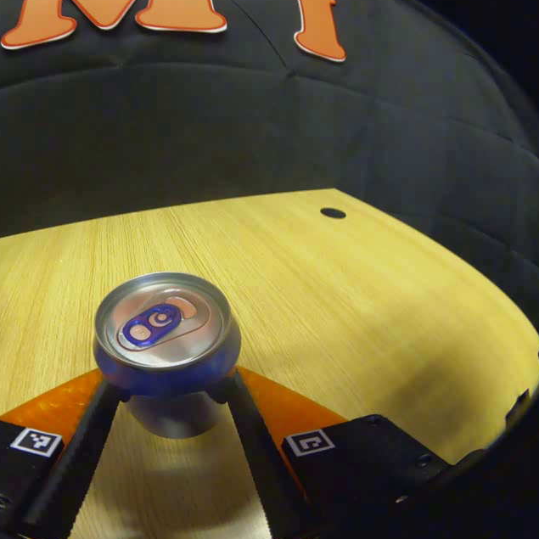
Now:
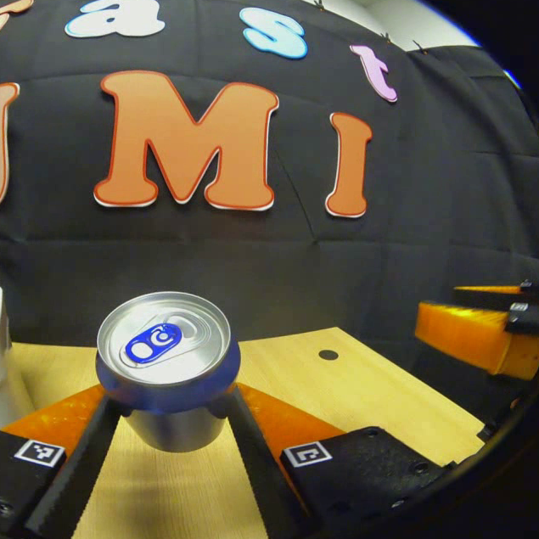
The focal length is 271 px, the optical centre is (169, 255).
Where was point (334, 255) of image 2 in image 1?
[317, 93]
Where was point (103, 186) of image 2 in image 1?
[11, 33]
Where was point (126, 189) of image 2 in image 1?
[38, 29]
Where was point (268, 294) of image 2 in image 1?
[241, 132]
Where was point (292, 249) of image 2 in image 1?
[263, 76]
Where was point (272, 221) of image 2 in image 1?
[228, 45]
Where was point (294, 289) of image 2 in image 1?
[275, 129]
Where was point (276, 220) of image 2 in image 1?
[233, 45]
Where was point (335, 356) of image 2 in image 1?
[342, 214]
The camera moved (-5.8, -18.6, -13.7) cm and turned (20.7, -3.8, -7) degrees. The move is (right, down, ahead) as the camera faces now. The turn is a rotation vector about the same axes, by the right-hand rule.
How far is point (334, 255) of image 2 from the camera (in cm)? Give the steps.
In image 1: (317, 93)
Lens distortion: too large to triangulate
Depth by eye ≈ 64.6 cm
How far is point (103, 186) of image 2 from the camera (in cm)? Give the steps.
In image 1: (11, 33)
Lens distortion: too large to triangulate
Depth by eye ≈ 53.9 cm
